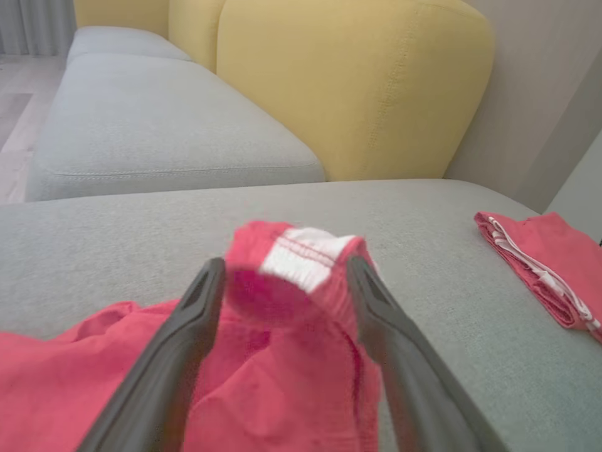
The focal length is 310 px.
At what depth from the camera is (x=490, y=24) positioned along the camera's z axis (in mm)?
707

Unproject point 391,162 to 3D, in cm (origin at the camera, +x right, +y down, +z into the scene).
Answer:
(19.9, -14.0, 69.1)

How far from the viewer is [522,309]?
315 millimetres

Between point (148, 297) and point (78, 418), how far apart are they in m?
0.101

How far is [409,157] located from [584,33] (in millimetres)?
379

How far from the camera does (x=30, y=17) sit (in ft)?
8.219

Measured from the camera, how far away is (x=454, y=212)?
18.93 inches

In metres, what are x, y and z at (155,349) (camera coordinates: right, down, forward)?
(-0.033, 0.028, 0.066)

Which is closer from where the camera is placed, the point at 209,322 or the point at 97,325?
the point at 209,322

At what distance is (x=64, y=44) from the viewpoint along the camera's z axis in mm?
2724

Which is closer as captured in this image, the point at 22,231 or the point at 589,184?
the point at 22,231

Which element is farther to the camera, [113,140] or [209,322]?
[113,140]

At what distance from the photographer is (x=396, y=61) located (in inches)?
23.00

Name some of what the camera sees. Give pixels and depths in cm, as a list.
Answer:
- garment (303, 260): 10.8 cm

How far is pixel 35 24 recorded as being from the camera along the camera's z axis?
2549 mm

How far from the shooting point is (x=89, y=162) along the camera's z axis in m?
0.472

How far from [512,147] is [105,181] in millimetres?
823

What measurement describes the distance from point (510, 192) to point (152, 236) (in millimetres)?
764
